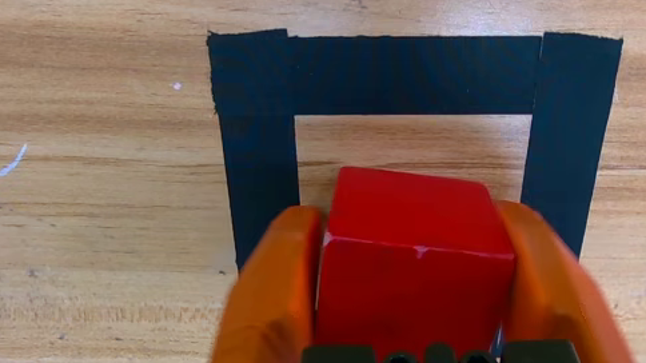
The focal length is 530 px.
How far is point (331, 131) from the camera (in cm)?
13.9
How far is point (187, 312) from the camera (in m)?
0.17
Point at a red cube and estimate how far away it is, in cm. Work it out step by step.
Pixel: (418, 256)
Endpoints: (321, 259), (511, 279)
Apparent size = sqrt((511 - 321)^2 + (279 - 259)^2) = 191 px
Physical size: about 4.0 cm
Distance = focal length * physical size / apparent size = 530 * 4.0 / 191 = 11.1 cm
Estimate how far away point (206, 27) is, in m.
0.13
